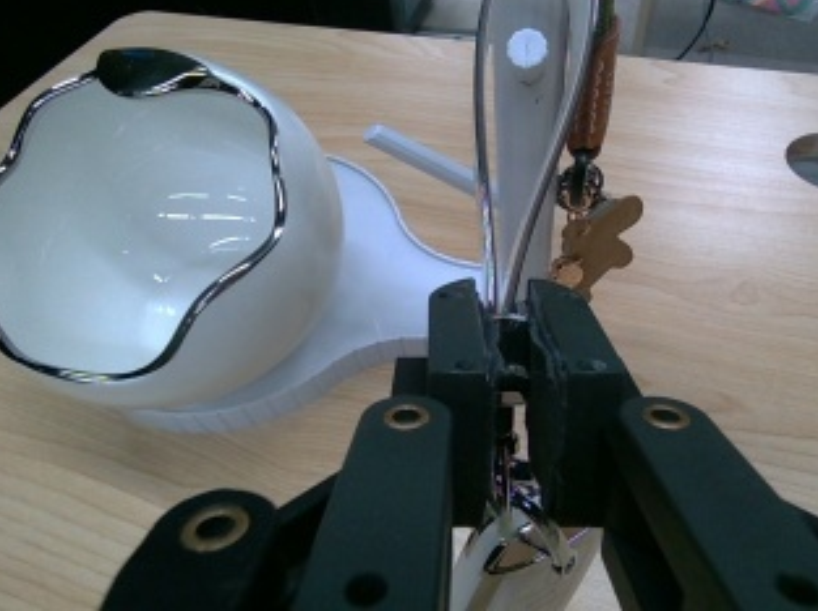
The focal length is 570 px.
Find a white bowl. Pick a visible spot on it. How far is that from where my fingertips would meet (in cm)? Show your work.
Where the fingertips would meet: pixel (501, 330), depth ≈ 11.2 cm
White bowl: pixel (147, 241), depth ≈ 25.4 cm
Forward = object depth - fingertip depth = 25.4 - 11.2 = 14.2 cm
Right of the fingertips ≈ -14.8 cm
Down from the fingertips ≈ -3.2 cm
Straight-line distance = sqrt(forward^2 + right^2 + down^2) = sqrt(14.2^2 + (-14.8)^2 + (-3.2)^2) = 20.8 cm
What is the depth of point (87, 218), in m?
0.242
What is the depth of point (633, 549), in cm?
7.2
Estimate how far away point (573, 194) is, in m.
0.188
